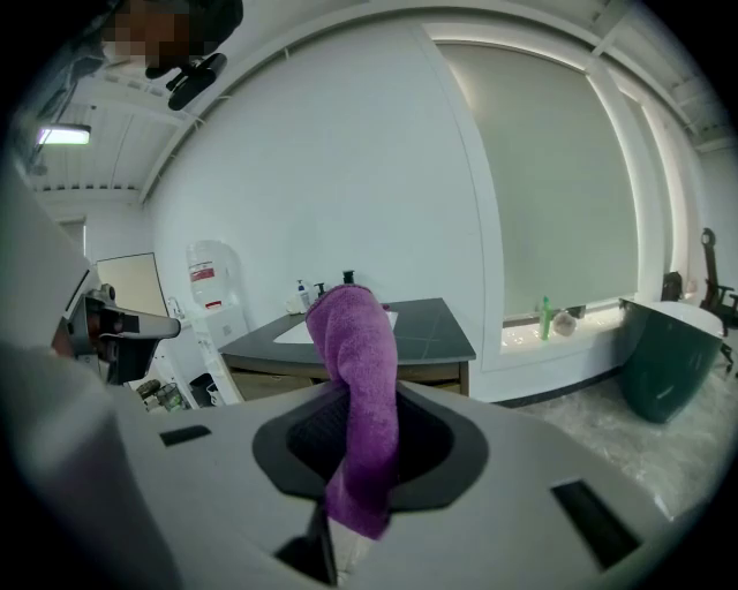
[INFO] depth to the spot at pixel (368, 352) (metres): 0.094
[INFO] camera proximity the spot at pixel (271, 229) vs the spot at pixel (383, 423): spot at pixel (383, 423)
[INFO] larger camera distance the spot at pixel (326, 154) or the spot at pixel (369, 364): spot at pixel (326, 154)
[INFO] spatial distance the spot at pixel (368, 352) to the spot at pixel (369, 364) (metres): 0.007
[INFO] straight-line distance the spot at pixel (383, 423) to the spot at pixel (326, 154) (metres): 1.042
